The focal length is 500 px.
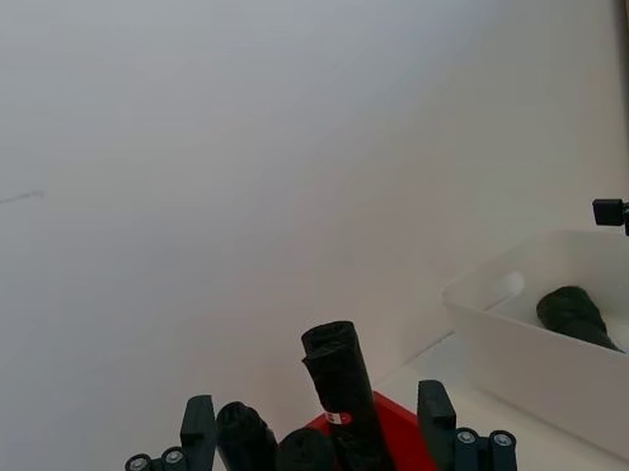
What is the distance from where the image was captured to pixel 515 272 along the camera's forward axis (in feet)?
1.931

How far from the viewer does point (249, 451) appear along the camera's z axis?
33.7cm

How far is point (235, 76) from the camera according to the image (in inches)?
19.42

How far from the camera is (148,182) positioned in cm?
46.4

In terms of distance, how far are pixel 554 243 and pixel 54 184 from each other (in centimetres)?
54.6

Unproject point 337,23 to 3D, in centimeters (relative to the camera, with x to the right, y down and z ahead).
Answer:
(2.4, -22.8, 54.0)

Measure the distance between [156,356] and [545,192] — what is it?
1.856ft

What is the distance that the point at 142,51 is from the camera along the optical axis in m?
0.451

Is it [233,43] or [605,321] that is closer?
[233,43]

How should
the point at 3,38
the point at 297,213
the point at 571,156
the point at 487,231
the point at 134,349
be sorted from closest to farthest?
the point at 3,38 < the point at 134,349 < the point at 297,213 < the point at 487,231 < the point at 571,156

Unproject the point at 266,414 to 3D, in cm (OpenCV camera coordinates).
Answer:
(-5.3, 19.6, 54.5)

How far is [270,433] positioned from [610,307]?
437 millimetres

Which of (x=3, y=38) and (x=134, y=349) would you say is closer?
(x=3, y=38)

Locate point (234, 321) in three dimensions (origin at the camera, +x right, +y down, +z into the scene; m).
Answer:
(-0.084, 0.090, 0.518)

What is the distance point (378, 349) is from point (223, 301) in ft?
0.689

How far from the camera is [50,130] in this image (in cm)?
42.1

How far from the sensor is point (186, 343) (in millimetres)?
495

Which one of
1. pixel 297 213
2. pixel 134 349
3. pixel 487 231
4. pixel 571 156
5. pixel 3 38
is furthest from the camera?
pixel 571 156

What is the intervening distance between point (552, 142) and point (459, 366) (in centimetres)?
34.9

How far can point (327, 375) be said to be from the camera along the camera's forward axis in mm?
407

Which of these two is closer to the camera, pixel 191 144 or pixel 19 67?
pixel 19 67

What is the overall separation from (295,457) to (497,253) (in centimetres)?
49.6

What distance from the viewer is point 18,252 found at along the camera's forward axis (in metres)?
0.417
